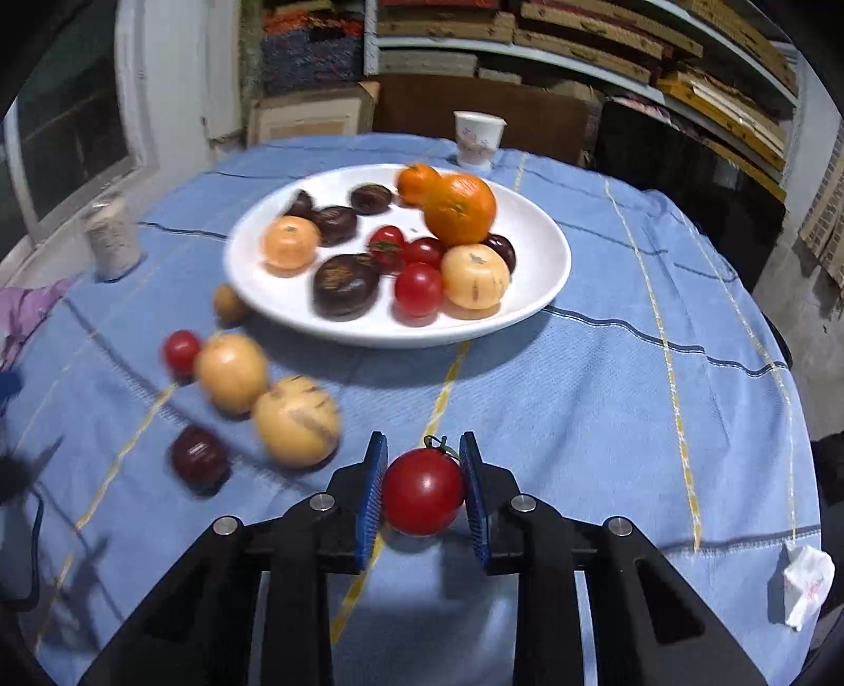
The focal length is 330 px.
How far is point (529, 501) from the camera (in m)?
0.080
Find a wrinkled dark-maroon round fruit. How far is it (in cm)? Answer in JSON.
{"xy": [198, 453], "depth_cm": 11.4}
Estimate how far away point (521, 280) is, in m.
0.212
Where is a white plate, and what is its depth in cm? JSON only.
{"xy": [543, 256], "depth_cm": 22.2}
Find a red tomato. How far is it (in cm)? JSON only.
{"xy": [423, 484], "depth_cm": 9.9}
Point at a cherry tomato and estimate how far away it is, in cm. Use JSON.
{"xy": [420, 282], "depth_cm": 17.5}
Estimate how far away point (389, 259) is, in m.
0.196
